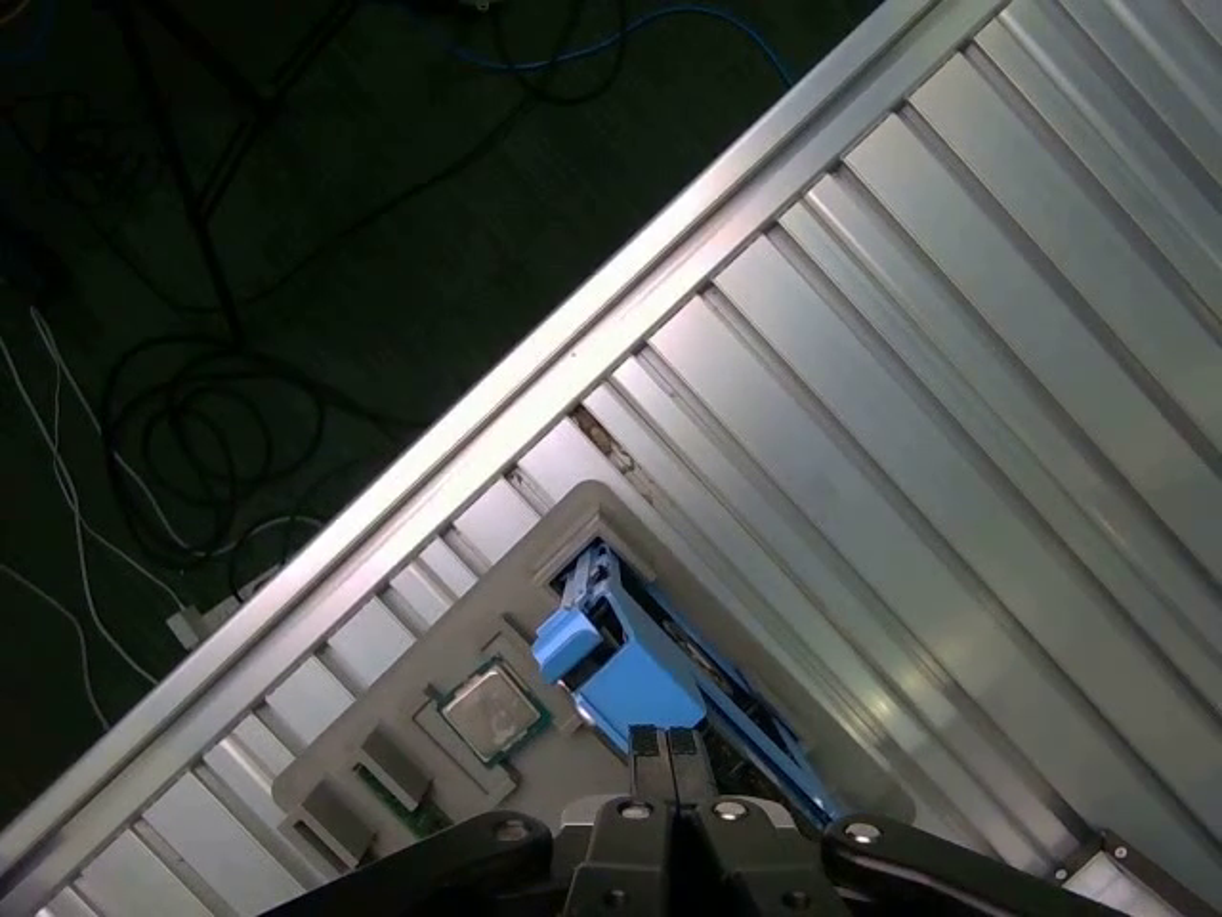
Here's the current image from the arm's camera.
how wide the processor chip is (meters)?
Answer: 0.034
